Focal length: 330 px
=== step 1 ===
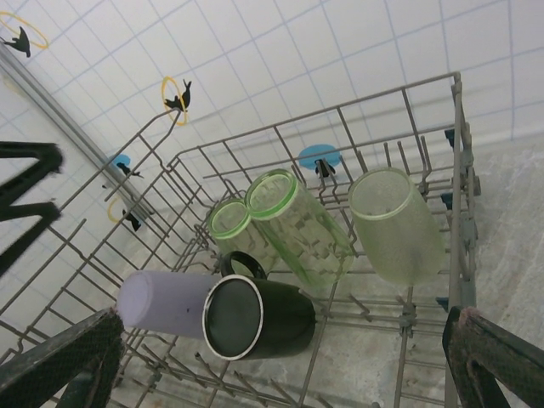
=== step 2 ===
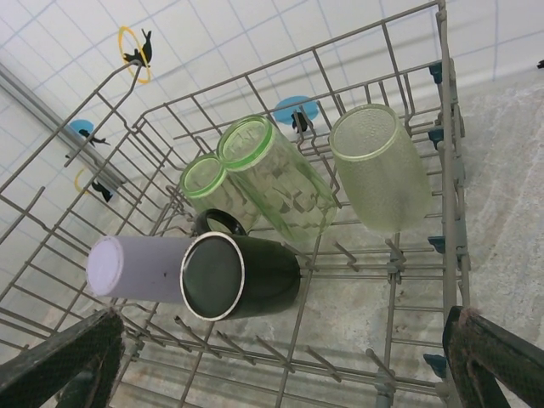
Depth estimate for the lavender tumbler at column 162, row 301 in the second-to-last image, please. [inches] Around 14.1 inches
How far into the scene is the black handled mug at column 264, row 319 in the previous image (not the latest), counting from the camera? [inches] Around 11.8 inches
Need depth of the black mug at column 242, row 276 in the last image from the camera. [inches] Around 11.0 inches
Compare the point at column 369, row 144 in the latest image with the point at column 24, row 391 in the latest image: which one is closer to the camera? The point at column 24, row 391 in the latest image
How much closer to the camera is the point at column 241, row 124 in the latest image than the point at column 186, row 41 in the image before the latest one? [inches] 9.9 inches
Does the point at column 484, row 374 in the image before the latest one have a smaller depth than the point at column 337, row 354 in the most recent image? Yes
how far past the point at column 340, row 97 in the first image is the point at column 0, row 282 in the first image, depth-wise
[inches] Around 4.9 inches
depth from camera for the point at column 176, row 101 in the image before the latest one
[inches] Around 26.7 inches
